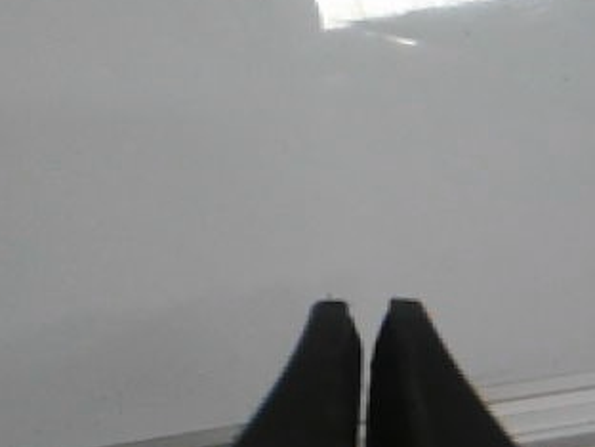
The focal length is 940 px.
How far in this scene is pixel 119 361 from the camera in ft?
0.575

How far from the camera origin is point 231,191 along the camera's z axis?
6.95 inches

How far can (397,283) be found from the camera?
172 mm

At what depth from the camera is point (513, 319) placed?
0.167 m

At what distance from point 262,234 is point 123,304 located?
28 millimetres

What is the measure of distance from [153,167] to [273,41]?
0.032 metres

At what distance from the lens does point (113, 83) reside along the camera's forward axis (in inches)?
7.02

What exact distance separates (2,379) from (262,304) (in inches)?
1.85

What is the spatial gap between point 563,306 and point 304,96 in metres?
0.060

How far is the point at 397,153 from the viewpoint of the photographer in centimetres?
17.4

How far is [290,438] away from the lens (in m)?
0.084

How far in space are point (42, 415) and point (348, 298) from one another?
0.184 ft

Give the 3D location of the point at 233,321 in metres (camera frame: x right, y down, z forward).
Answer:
(-0.011, 0.017, 0.172)

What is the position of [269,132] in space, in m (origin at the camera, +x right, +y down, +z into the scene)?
(-0.005, -0.017, 0.176)

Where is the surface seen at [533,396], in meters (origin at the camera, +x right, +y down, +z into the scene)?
(0.039, 0.028, 0.158)

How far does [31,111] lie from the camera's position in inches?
7.06

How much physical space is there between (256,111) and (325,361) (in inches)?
3.43

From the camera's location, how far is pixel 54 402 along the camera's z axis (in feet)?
0.570
